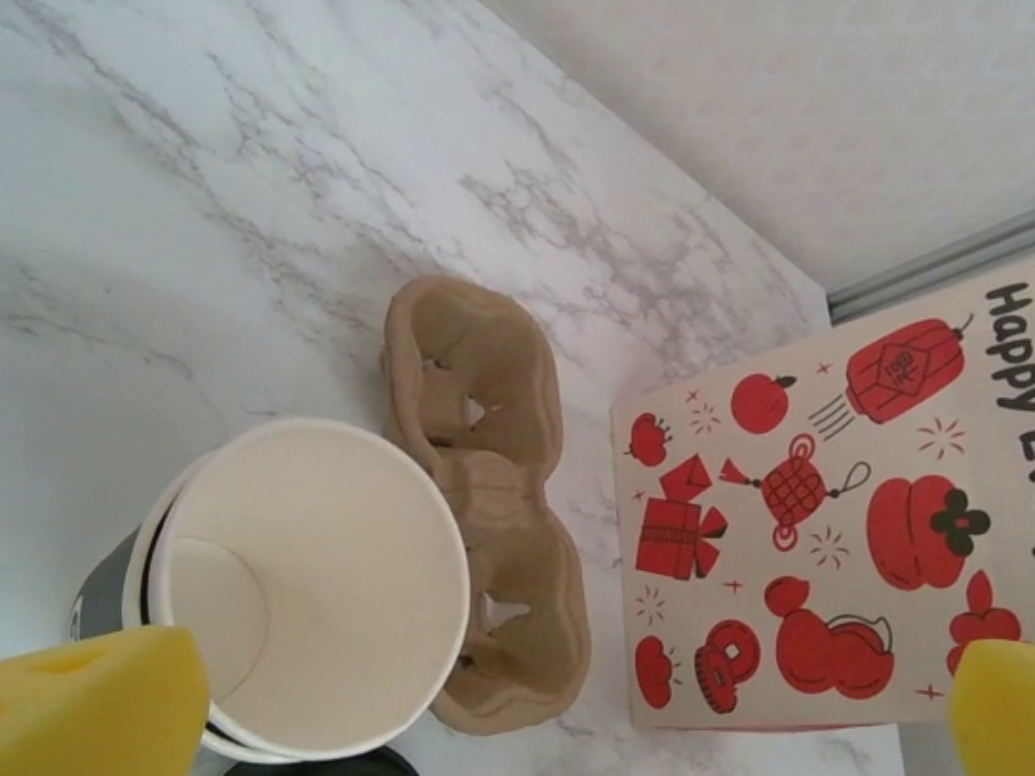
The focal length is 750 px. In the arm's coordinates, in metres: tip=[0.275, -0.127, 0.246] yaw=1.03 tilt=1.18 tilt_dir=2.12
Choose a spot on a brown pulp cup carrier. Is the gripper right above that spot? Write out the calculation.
Brown pulp cup carrier: at (470, 371)
Going straight down, the gripper lands at: (213, 715)
Offset right in the picture ≈ 0.147 m
Offset up in the picture ≈ 0.196 m
Picture right, in the arm's axes = (cos(yaw), sin(yaw)) = (cos(1.03), sin(1.03)) = (0.515, 0.857)
Picture up, in the arm's axes = (-sin(yaw), cos(yaw)) = (-0.857, 0.515)
Move = offset right · picture right + offset up · picture up = 0.147 · (0.515, 0.857) + 0.196 · (-0.857, 0.515) = (-0.092, 0.227) m
Target = tip + move = (0.275, -0.127) + (-0.092, 0.227) = (0.183, 0.100) m
Distance to move = √((-0.092)² + 0.227²) = 0.245 m
Lined up (within 0.02 m)? 0.245 ≥ 0.02, so no
